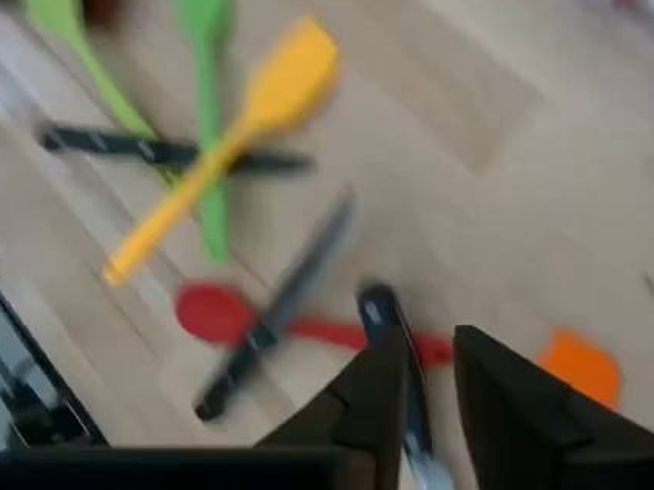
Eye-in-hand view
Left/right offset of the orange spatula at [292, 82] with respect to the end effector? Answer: Left: 61 mm.
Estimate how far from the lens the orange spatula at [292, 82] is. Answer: 287 mm.
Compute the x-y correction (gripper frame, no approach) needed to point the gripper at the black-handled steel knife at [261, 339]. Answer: Left: 81 mm, then down: 94 mm.
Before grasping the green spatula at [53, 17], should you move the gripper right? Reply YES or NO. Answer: NO.
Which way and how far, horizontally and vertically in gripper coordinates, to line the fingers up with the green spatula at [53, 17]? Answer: Left: 255 mm, then up: 96 mm.
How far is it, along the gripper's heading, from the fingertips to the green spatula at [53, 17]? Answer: 312 mm.
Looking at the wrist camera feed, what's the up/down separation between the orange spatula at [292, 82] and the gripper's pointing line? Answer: Up: 51 mm.
